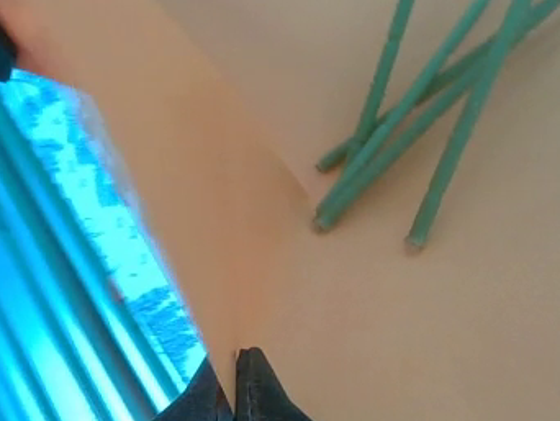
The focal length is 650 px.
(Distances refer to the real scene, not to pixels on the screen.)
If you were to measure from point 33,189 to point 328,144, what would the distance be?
176mm

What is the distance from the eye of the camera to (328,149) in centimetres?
27.5

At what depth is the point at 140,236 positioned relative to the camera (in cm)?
31.4

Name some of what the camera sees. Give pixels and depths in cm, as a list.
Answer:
- green stems [434,69]: 25.8 cm

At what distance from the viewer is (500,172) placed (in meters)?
0.243

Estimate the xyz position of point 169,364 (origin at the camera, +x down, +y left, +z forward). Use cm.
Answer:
(7.2, 5.2, 29.6)

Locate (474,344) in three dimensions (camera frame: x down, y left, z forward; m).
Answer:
(0.049, -0.071, 0.235)

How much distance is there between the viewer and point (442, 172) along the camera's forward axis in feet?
0.817

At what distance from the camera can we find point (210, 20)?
316mm

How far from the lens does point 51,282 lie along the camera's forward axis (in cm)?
33.7

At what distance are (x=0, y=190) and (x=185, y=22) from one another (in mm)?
147

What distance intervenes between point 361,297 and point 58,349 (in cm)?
16.9

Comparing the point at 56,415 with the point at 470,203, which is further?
the point at 56,415

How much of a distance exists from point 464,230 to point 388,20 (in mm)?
93

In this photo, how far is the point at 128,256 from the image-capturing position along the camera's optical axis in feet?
1.033

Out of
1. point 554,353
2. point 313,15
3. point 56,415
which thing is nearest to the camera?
point 554,353

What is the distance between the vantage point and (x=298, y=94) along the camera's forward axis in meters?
0.286

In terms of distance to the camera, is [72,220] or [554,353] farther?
[72,220]
